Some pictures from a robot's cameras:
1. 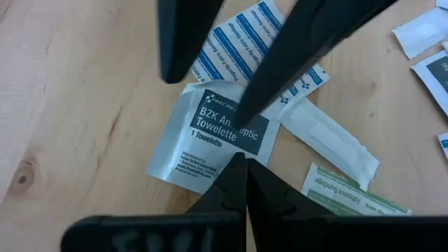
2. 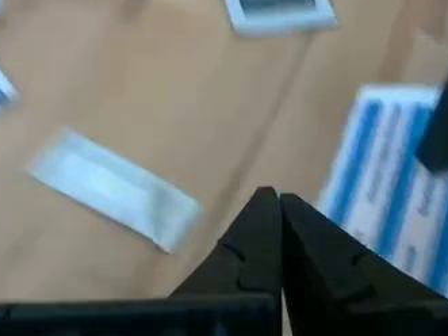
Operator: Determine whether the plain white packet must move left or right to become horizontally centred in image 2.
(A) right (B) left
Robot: (A) right
